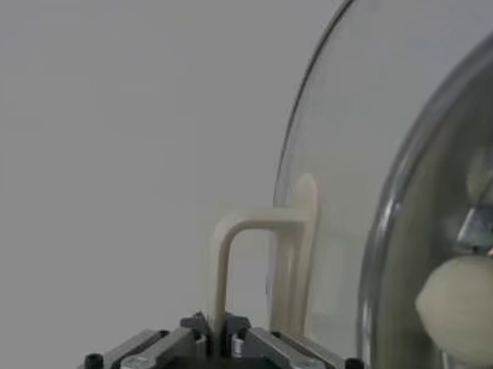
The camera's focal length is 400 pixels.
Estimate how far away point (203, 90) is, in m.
0.50
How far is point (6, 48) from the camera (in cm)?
49.7
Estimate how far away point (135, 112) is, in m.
0.51
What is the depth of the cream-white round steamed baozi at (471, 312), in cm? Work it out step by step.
Actual size ≈ 7.5 cm
Edges: (471, 256), (471, 364)
Apparent size = 364 - 256 = 108 px
Distance = focal length × actual size / apparent size = 400 × 7.5 / 108 = 27.8 cm
